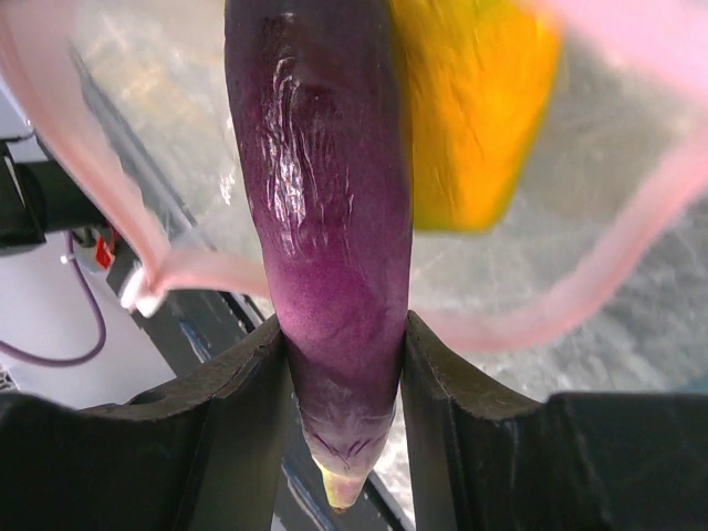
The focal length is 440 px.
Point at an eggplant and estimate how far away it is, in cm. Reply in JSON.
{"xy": [315, 102], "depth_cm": 9.0}
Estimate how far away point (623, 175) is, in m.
0.206
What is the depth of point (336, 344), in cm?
11.1
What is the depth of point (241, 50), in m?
0.092
